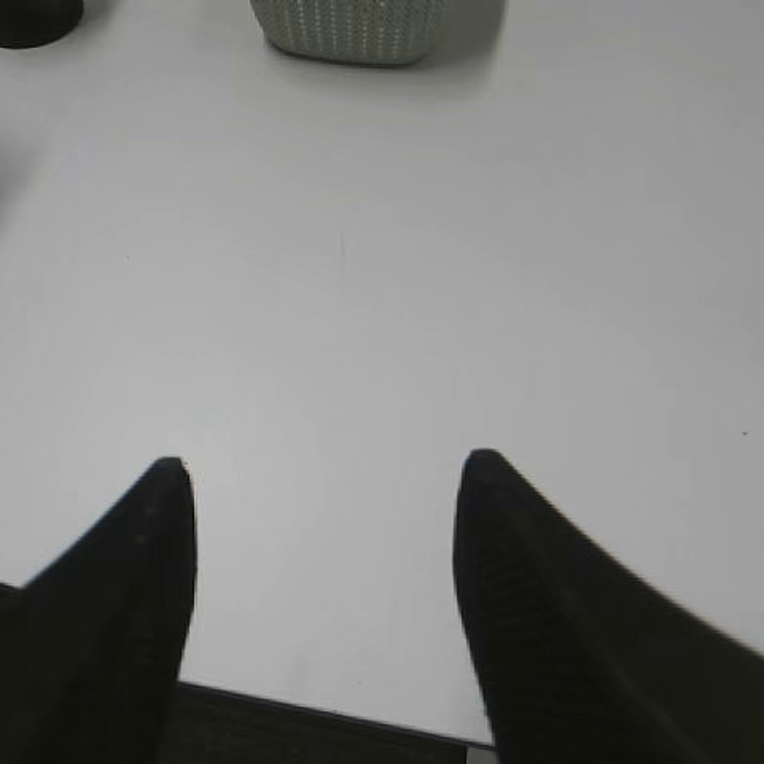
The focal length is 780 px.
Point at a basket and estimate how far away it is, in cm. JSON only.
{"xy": [376, 32], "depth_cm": 48.7}
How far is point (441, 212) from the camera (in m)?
0.45
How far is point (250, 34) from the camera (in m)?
0.54
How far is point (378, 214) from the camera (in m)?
0.45
